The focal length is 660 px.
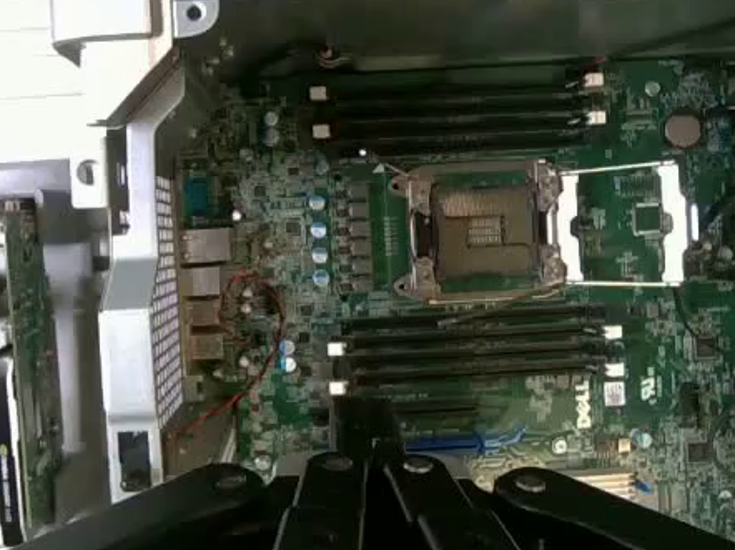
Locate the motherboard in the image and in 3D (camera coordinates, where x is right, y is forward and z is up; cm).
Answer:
(479, 230), at (6.1, 36.7, 2.5)

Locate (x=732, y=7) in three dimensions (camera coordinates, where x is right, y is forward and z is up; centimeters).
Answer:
(15.7, 28.8, 11.6)

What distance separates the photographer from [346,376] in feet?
1.178

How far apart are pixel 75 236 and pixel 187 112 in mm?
155

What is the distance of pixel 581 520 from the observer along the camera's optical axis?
0.099m

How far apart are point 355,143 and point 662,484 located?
258 mm

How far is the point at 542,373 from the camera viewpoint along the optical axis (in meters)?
0.375

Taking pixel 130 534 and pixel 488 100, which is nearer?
pixel 130 534

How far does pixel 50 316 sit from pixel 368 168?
0.629 ft

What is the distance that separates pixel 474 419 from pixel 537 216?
117 mm

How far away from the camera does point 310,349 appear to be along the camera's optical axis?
36.3 cm

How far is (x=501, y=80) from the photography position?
364 mm

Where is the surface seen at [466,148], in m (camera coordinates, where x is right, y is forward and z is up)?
(0.054, 0.365, 0.070)

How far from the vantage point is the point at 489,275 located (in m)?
0.369

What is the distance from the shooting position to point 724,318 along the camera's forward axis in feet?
1.264

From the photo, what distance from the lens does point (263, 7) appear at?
0.735 ft

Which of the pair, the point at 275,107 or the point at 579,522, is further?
the point at 275,107

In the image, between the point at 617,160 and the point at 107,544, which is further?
the point at 617,160
